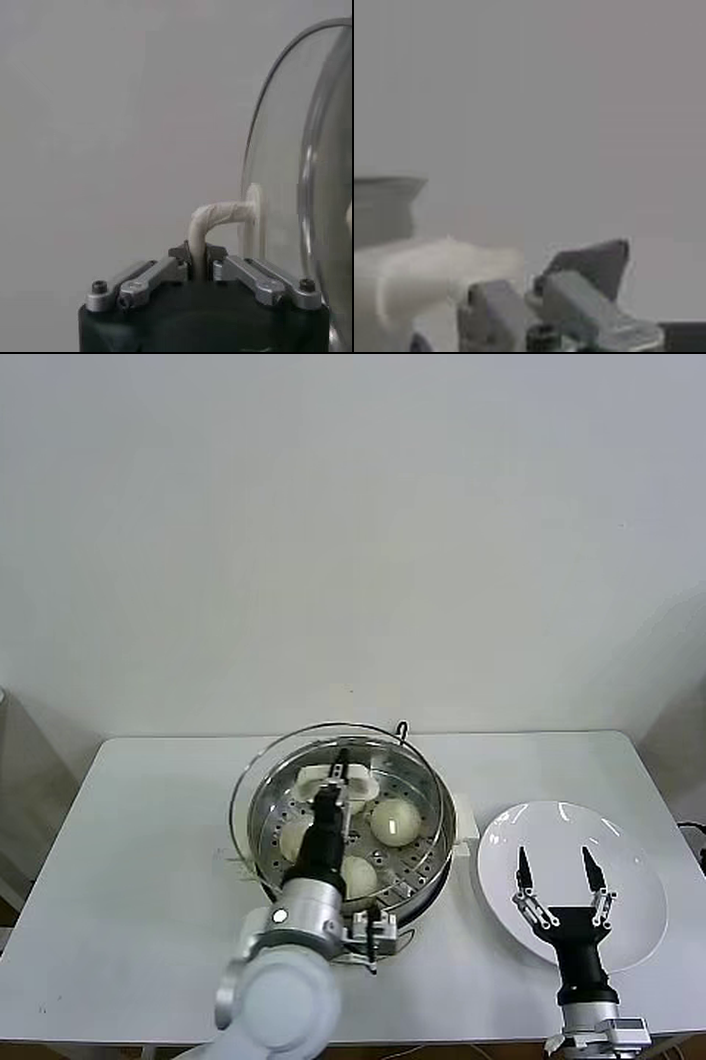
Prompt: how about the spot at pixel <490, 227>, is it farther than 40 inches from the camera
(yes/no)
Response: no

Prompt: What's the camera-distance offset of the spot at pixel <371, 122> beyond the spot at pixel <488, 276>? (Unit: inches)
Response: 15.8 inches

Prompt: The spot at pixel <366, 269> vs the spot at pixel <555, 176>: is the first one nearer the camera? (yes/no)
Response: yes

